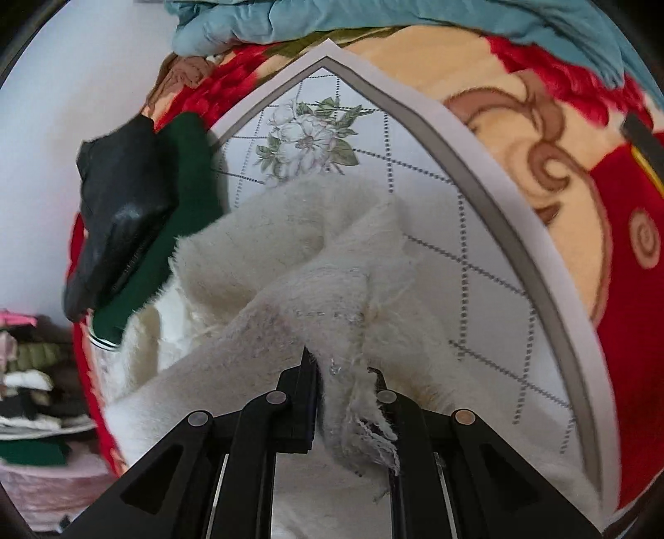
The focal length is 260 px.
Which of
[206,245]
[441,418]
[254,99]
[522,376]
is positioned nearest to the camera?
[441,418]

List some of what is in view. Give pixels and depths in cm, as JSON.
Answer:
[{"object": "quilted mat", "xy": [477, 231], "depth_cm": 17.9}, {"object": "fuzzy white garment", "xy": [290, 257], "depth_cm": 20.2}]

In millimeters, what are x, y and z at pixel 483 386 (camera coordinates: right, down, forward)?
(119, 86, 161)

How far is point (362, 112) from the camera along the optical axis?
0.234 metres

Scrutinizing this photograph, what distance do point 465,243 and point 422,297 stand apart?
0.056 meters

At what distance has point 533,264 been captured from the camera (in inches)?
6.19

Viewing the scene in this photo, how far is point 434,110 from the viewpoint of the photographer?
20.2 centimetres

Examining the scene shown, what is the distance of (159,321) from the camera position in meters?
0.294

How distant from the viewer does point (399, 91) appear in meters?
0.220

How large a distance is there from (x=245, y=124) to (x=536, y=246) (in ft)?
1.280

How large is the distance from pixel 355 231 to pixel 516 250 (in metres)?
0.133

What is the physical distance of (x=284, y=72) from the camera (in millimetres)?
301

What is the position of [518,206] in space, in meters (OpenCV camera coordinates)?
(0.156, -0.059, 0.166)

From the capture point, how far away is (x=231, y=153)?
309mm

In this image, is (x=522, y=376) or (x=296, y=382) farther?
(x=522, y=376)

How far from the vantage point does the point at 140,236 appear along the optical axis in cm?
24.0

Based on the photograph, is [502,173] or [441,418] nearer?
[441,418]

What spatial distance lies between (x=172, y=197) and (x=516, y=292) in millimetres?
357
